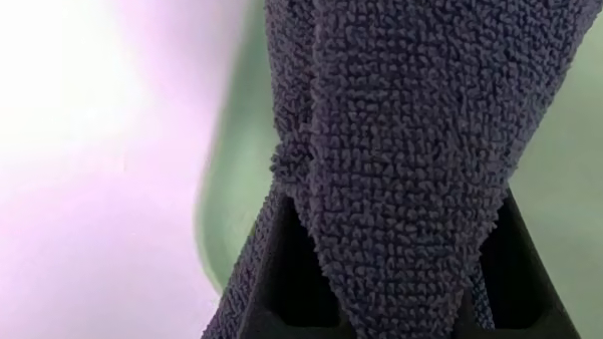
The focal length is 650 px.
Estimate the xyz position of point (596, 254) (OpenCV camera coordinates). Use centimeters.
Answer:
(8.6, 2.5, 18.8)

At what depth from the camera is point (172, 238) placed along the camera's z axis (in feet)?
0.787

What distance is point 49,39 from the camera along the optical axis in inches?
9.68

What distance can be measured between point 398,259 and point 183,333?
188mm

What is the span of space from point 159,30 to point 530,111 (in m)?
0.177

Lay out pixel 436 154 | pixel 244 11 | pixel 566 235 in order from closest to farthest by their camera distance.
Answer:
1. pixel 436 154
2. pixel 566 235
3. pixel 244 11

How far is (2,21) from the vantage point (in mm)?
252

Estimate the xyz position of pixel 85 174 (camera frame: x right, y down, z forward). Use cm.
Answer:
(-8.1, 0.2, 24.9)

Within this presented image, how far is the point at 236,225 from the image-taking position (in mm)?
228

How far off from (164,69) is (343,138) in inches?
6.65

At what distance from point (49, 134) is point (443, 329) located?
21.4 cm

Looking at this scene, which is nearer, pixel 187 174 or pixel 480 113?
pixel 480 113

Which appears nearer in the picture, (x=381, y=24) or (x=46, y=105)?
(x=381, y=24)

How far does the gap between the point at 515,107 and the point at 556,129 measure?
0.124m

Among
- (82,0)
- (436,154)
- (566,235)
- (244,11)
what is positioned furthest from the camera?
(82,0)

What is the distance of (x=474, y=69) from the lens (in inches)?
2.81

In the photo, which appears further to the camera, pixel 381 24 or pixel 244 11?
pixel 244 11

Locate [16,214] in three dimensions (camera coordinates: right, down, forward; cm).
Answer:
(-11.3, 1.8, 26.3)

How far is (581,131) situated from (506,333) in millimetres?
129

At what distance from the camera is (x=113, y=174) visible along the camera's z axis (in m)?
0.245

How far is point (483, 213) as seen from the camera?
7.4 centimetres

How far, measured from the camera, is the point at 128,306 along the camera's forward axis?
0.824 feet

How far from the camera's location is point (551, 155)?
18.8 cm
